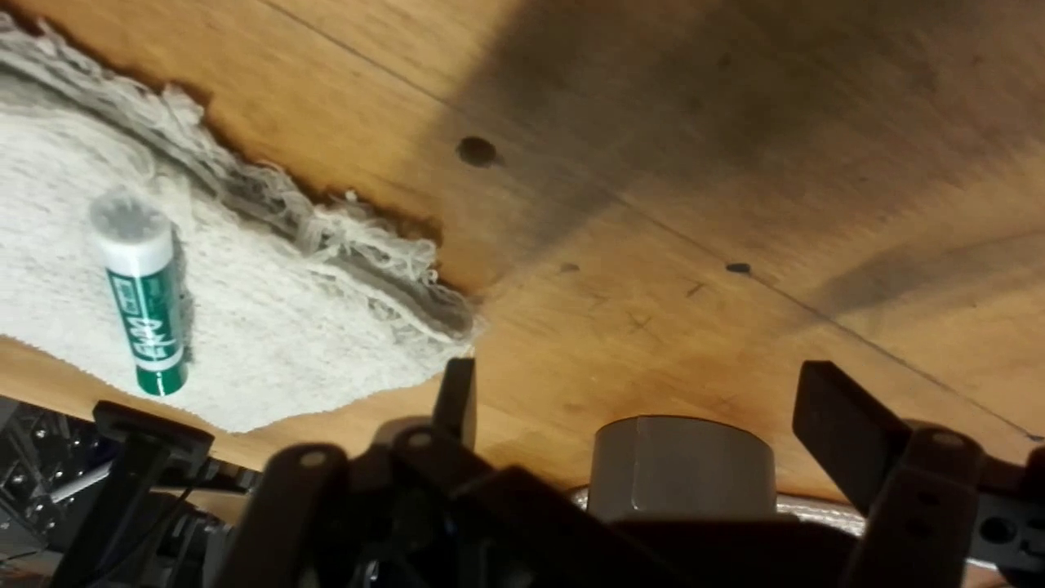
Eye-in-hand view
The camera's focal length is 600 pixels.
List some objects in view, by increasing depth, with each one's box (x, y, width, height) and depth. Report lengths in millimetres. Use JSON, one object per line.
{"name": "green glue stick", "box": [89, 188, 98, 208], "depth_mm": 154}
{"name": "white cloth", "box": [0, 13, 476, 419], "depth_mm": 191}

